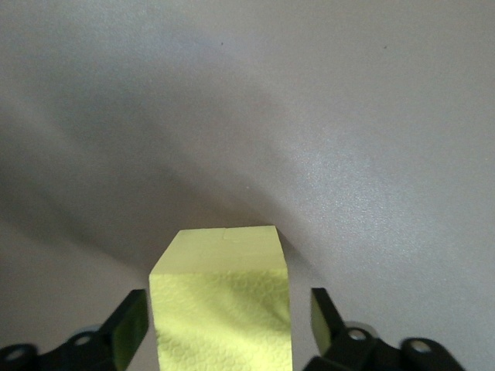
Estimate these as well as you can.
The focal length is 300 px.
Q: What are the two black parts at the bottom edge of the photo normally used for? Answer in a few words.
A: Gripping and holding objects
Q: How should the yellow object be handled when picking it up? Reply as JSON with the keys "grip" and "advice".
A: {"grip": "opposite sides", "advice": "Close the fingers evenly and gently, since the material may be soft, and check the hold before lifting."}
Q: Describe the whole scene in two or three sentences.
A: A pale yellow block with a slightly textured front sits in front of a plain greyish surface. Two black gripper fingers reach in from the bottom of the view, one on each side of the block. A soft shadow spreads across the surface to the upper left.
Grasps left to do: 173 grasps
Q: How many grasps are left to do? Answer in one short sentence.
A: There are 173 grasps left to do.
